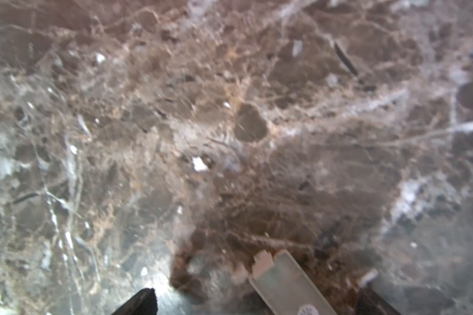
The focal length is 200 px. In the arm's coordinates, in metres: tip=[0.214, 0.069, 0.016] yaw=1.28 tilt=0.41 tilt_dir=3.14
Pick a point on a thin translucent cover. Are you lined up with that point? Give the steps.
Thin translucent cover: at (302, 305)
Spot straight below the gripper: (253, 290)
Gap right in the image ≈ 0.024 m
Gap up in the image ≈ -0.005 m
Image right, in the arm's axes = (cos(yaw), sin(yaw)) = (cos(1.28), sin(1.28)) = (0.287, 0.958)
Image up, in the arm's axes = (-sin(yaw), cos(yaw)) = (-0.958, 0.287)
Move = gap right · image right + gap up · image up = 0.024 · (0.287, 0.958) + (-0.005) · (-0.958, 0.287) = (0.012, 0.022) m
Target = tip + move = (0.214, 0.069) + (0.012, 0.022) = (0.226, 0.091) m
Length of the move = √(0.012² + 0.022²) = 0.025 m
Lined up (within 0.02 m)? 0.025 ≥ 0.02, so no
